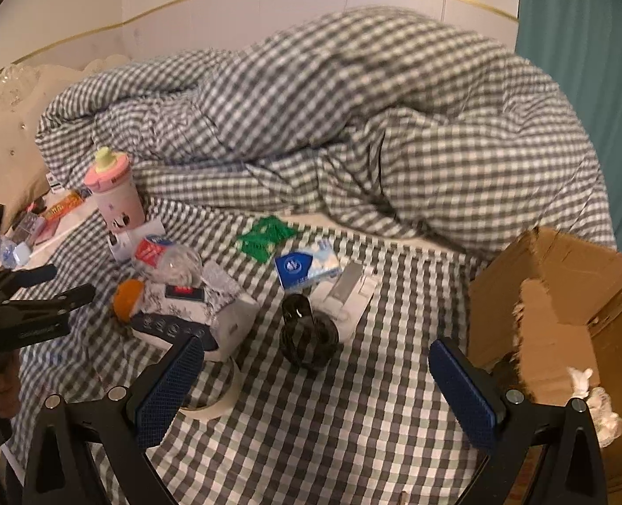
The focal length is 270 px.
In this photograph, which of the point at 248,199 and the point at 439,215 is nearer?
the point at 439,215

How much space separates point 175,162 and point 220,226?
0.515 ft

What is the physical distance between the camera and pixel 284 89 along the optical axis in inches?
11.60

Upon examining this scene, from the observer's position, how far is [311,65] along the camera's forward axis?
268 mm

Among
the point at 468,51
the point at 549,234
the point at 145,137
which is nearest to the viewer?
the point at 549,234

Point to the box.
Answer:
(581, 297)

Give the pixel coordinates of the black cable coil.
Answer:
[309, 337]

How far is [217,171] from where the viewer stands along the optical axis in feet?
1.392

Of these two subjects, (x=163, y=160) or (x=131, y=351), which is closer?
(x=131, y=351)

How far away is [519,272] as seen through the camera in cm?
18.6

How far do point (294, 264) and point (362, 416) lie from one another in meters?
0.190

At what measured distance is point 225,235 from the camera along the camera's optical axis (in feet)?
1.296

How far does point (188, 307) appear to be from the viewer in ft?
0.789

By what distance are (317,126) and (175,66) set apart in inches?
13.83

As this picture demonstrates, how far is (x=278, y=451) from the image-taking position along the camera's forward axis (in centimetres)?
19.4

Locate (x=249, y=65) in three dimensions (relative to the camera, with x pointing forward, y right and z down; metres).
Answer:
(0.280, -0.080, -0.239)

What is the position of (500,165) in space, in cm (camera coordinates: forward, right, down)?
(26.7, 23.5, -11.0)

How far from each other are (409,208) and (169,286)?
0.309 m

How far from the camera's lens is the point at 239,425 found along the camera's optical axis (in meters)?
0.208
